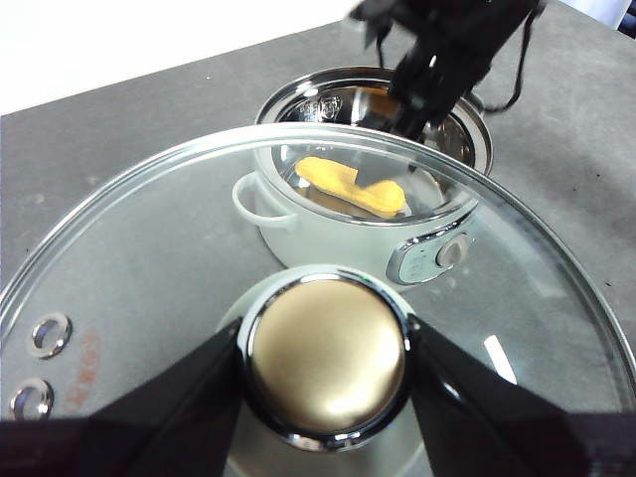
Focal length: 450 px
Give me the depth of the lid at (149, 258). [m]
0.516 meters
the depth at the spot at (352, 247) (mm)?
408 millimeters
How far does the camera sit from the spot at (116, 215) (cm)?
19.3 centimeters
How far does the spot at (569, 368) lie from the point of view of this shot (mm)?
452 millimeters
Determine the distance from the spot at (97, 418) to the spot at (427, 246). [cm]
35.9 centimeters
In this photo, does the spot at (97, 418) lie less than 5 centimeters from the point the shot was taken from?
no
